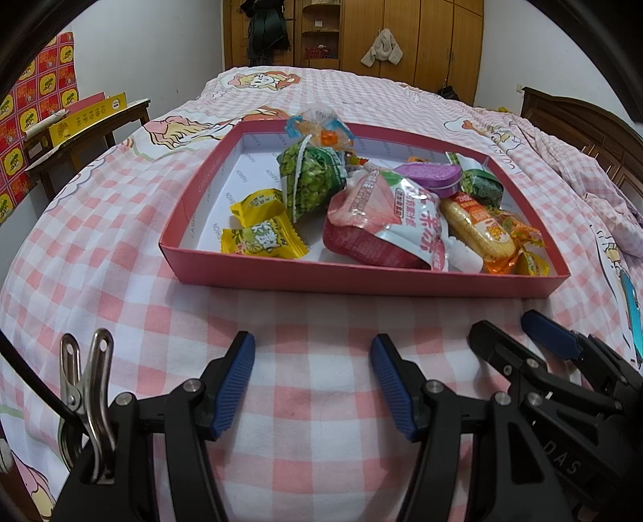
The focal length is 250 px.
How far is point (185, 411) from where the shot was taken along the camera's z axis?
0.061 meters

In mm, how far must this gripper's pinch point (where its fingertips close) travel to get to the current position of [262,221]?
73

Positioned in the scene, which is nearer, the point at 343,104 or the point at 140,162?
the point at 140,162

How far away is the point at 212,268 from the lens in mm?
111

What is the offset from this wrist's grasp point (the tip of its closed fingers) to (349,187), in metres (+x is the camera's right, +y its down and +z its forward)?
(0.023, -0.085, 0.005)

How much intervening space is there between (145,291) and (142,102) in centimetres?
130.1

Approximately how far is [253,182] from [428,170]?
0.449 feet

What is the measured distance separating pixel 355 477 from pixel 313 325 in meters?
0.074

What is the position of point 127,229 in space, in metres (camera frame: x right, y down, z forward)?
(-0.129, -0.032, 0.135)

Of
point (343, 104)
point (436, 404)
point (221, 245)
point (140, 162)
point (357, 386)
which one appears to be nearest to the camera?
point (436, 404)

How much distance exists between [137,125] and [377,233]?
1.859 metres

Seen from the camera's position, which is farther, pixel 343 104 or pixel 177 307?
pixel 343 104

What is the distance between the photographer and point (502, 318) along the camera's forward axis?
0.123 meters

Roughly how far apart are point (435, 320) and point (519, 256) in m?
0.090

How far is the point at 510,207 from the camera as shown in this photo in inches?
7.19

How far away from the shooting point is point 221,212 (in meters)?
0.163

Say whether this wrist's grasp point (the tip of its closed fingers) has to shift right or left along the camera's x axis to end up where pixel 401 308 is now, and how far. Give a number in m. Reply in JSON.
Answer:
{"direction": "right", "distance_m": 0.048}

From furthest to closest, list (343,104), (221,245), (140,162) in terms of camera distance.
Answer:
1. (343,104)
2. (140,162)
3. (221,245)

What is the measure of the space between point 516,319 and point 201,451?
0.184 meters

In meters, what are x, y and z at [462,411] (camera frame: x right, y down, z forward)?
(0.051, 0.047, 0.063)

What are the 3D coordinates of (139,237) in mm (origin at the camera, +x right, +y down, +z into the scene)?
(-115, -25, 134)

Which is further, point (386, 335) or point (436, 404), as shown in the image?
point (386, 335)

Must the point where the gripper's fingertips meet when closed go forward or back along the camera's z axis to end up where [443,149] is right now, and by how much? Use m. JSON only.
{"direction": "forward", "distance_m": 0.081}

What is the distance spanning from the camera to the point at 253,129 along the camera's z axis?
208 millimetres

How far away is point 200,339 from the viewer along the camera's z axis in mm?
108

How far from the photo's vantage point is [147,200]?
165 mm

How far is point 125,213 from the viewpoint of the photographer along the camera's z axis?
15.3cm
